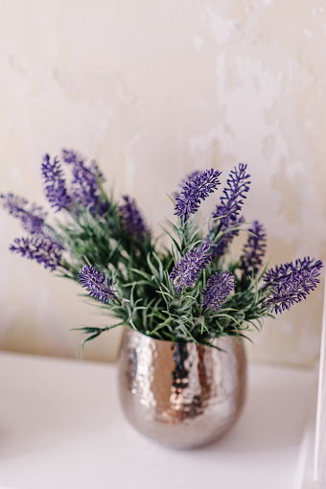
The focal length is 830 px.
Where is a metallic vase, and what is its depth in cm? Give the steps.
Location: (181, 388)
Opposite edges: (118, 378), (244, 398)
Apparent size = √((244 - 118)² + (398 - 378)²) = 128 px
Physical size ≈ 11.1 cm
Distance = focal length × physical size / apparent size = 830 × 11.1 / 128 = 72.0 cm
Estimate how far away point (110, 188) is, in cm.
84.6
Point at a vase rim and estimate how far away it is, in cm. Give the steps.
Location: (178, 342)
Opposite edges: (125, 331), (241, 343)
Apparent size = √((241 - 125)² + (343 - 331)²) = 117 px
Physical size ≈ 10.6 cm
Distance = focal length × physical size / apparent size = 830 × 10.6 / 117 = 75.2 cm
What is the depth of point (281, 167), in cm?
81.0
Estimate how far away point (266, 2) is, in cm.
76.7
